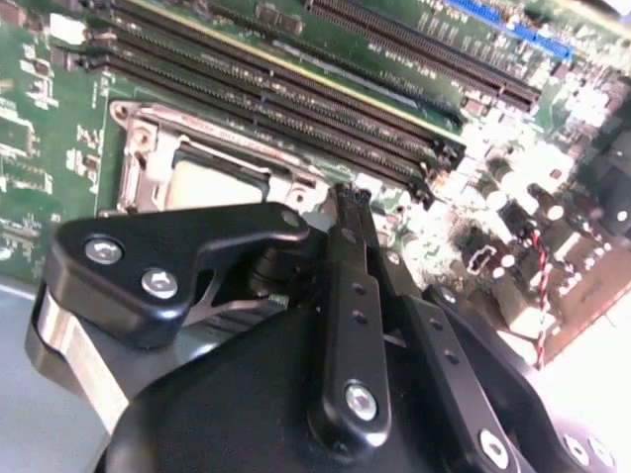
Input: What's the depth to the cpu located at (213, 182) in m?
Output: About 0.167 m from the camera.
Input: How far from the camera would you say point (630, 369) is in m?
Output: Somewhere near 0.226 m.
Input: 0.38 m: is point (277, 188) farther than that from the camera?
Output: no
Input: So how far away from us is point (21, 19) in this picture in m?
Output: About 0.144 m.
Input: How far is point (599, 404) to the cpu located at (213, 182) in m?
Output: Straight line: 0.263 m.
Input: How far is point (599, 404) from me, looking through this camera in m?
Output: It's about 0.240 m away.
